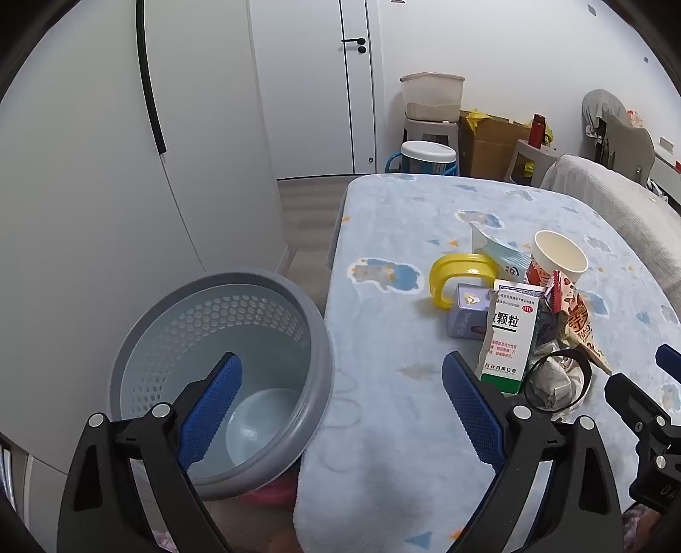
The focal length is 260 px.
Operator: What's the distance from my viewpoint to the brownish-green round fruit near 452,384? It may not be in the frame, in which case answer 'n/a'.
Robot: n/a
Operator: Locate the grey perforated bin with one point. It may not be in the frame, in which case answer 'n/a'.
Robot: 268,358
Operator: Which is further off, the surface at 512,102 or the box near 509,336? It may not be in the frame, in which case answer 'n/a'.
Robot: the surface at 512,102
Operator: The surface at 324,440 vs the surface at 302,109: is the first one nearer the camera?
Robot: yes
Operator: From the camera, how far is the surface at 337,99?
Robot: 137.0 centimetres
